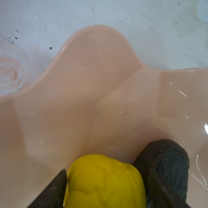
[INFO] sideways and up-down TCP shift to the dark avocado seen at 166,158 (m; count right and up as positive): +0.05, +0.01
